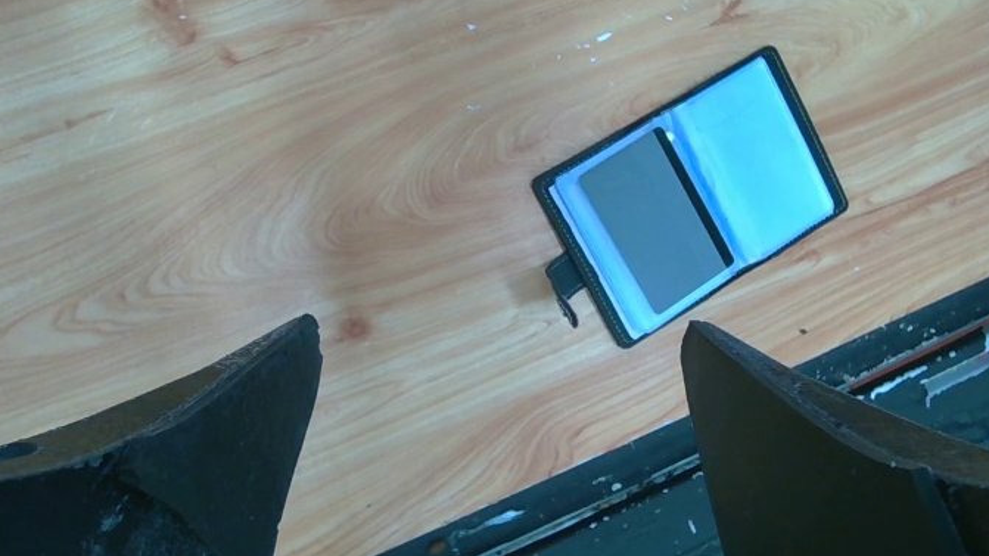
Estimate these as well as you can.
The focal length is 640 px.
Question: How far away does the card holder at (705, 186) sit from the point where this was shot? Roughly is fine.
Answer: Roughly 34 cm.

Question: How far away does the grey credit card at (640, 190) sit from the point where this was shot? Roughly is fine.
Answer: Roughly 33 cm.

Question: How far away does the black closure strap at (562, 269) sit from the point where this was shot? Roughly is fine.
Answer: Roughly 33 cm.

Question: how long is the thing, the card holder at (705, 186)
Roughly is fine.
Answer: It's 17 cm long.

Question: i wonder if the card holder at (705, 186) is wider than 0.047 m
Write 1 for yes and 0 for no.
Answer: 1

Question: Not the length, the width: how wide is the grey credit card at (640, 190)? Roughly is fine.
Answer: About 5 cm, judging by the image.

